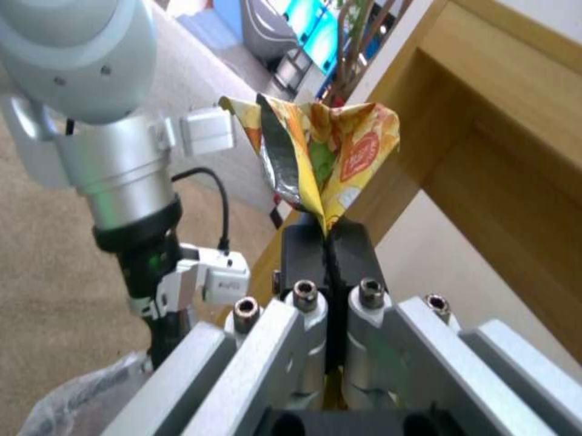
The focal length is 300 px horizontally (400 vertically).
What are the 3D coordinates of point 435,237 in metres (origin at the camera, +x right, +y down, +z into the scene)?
(0.528, 0.055, 1.074)

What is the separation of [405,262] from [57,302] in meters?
1.042

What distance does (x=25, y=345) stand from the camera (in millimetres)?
488

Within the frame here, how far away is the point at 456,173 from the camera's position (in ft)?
2.655

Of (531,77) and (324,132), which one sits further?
(531,77)

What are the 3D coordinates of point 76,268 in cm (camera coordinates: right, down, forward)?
(-46.2, 8.3, 63.0)

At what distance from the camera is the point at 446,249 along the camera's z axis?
41.23 inches

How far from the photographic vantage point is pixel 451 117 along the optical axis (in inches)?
28.60

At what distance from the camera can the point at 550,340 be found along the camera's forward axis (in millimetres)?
846

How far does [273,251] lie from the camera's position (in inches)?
24.87

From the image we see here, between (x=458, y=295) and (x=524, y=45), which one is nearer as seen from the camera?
(x=524, y=45)

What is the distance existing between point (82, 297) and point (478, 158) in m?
0.975

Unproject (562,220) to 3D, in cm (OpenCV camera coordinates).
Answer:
(61.1, 0.5, 65.6)

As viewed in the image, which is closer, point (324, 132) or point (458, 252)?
point (324, 132)

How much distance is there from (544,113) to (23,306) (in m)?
0.856

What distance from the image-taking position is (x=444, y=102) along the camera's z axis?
67.6cm

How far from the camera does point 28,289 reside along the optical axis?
21.28 inches

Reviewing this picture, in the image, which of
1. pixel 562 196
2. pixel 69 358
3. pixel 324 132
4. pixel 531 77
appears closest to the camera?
pixel 324 132

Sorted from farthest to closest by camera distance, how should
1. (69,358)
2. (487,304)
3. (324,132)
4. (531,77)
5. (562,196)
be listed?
(487,304) → (562,196) → (69,358) → (531,77) → (324,132)

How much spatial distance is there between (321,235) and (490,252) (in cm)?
77.4

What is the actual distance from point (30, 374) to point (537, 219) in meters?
1.035

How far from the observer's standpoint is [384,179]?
0.715 metres

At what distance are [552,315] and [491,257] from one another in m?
0.144
